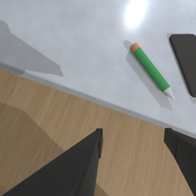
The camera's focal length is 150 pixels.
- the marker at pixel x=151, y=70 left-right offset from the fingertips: 54mm right
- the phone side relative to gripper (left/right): right
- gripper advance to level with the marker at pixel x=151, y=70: 171mm
